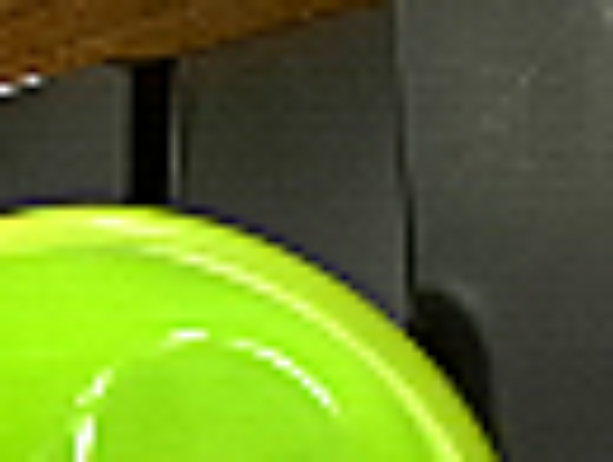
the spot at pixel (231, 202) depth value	23.0 in
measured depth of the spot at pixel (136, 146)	23.3 in
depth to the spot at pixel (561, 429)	15.9 in
